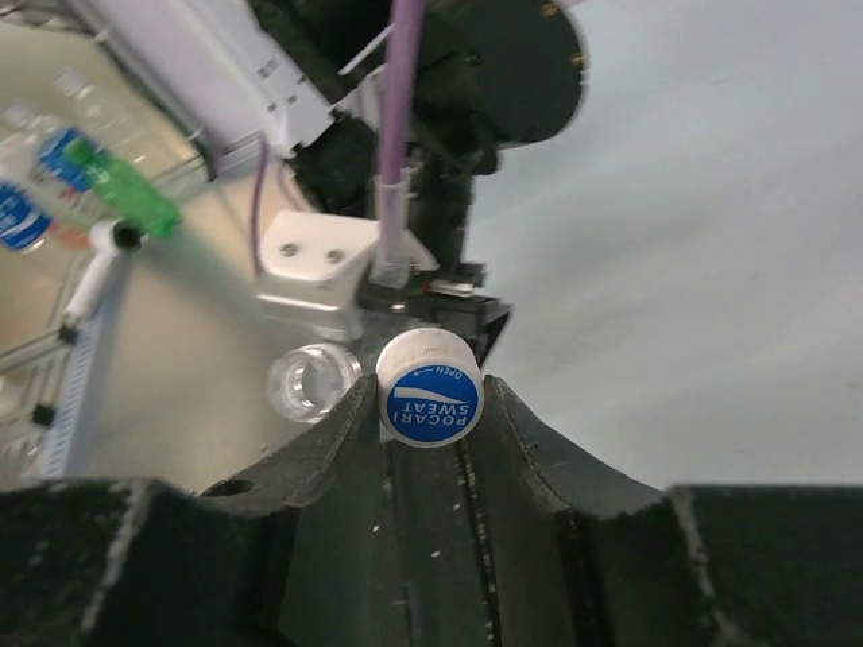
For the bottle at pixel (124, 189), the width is 6 cm.
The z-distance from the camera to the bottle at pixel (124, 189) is 71 cm.
